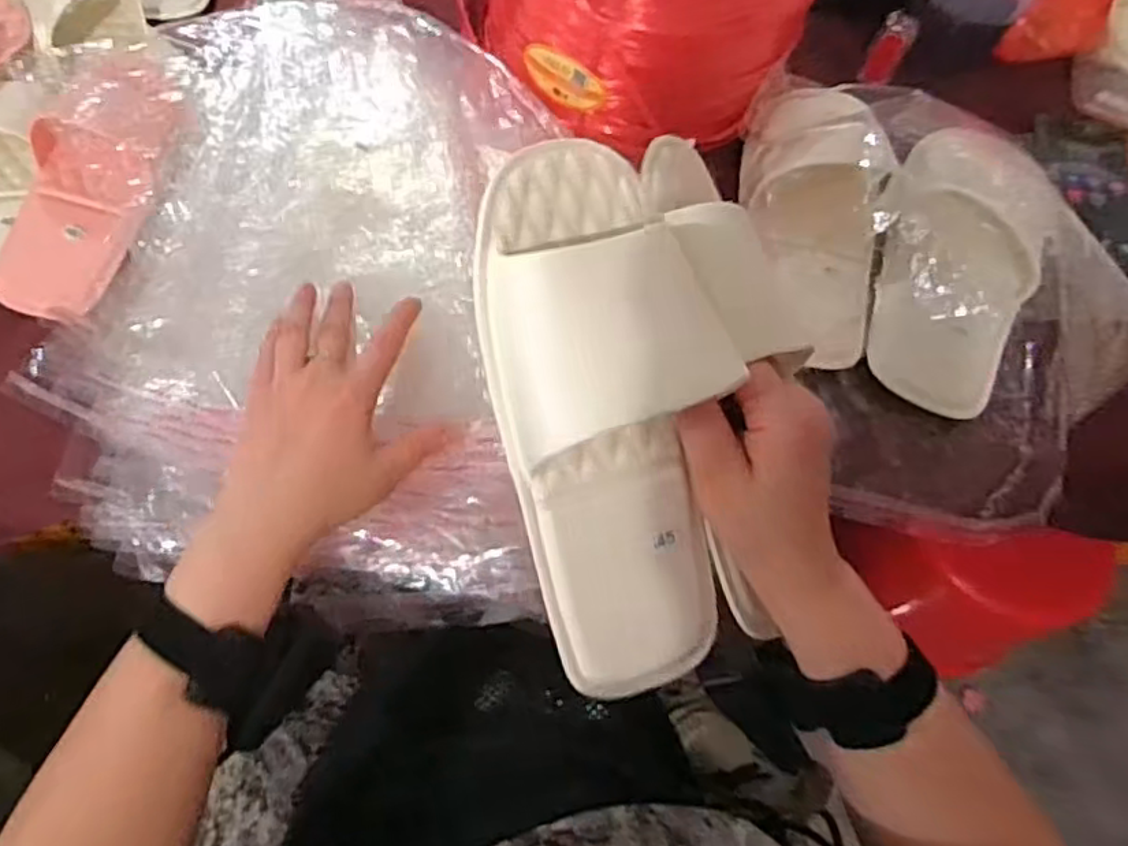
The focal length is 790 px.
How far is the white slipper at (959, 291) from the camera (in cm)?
56.8
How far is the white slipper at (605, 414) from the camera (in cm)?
38.1
